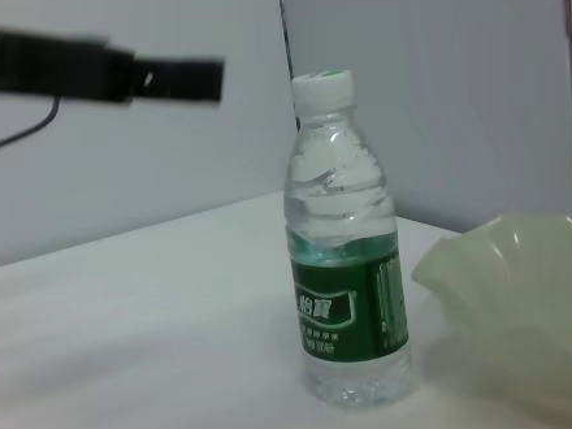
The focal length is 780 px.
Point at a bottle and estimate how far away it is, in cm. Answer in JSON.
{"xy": [349, 241], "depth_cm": 40.4}
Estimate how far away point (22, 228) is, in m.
0.818
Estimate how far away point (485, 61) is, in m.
0.630
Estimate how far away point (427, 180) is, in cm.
73.1
